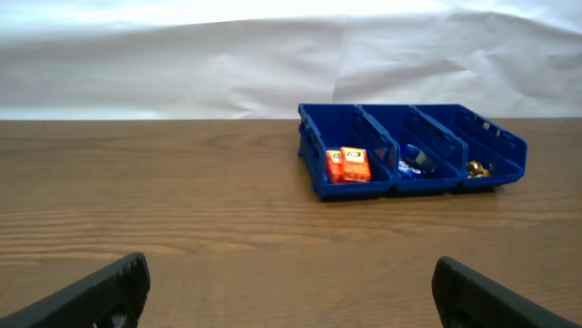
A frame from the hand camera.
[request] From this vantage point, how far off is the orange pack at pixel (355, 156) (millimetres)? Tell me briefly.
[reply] The orange pack at pixel (355, 156) lies at roughly 405 mm from the camera.
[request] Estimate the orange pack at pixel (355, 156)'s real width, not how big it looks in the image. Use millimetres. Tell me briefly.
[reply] To grasp the orange pack at pixel (355, 156), the gripper must open about 35 mm.
